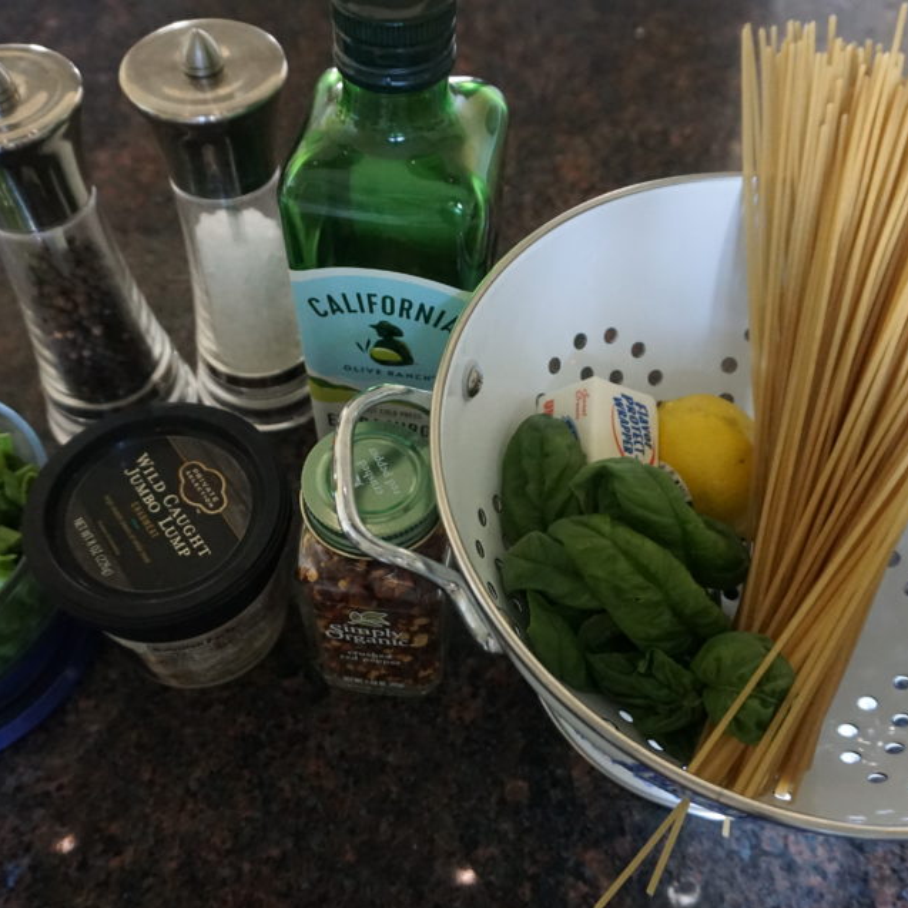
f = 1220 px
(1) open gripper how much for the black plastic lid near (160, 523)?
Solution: 8.7 centimetres wide.
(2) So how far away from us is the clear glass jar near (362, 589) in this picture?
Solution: Estimated at 37.9 centimetres.
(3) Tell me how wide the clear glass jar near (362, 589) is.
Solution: Just about 4.7 centimetres.
